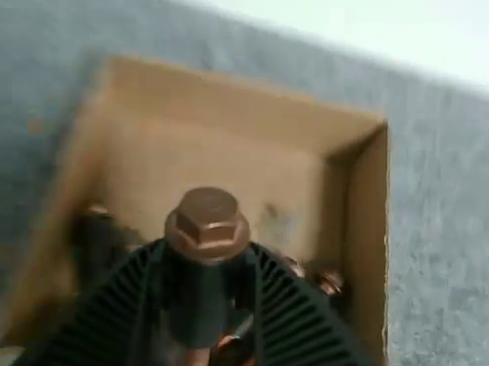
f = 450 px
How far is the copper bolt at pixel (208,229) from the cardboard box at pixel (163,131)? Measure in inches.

approximately 7.1 in

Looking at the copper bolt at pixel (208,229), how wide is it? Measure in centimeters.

approximately 2.1 cm

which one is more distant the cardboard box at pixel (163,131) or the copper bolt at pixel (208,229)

the cardboard box

